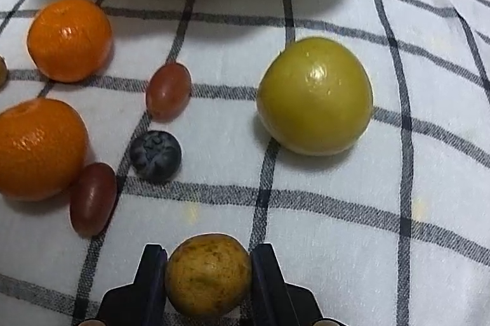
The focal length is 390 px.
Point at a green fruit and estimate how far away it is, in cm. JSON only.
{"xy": [316, 104], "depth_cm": 13.5}
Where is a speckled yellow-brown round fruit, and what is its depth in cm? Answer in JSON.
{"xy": [210, 267], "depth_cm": 10.3}
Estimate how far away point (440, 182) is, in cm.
15.4
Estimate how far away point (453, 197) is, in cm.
14.9
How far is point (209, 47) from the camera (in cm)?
20.1
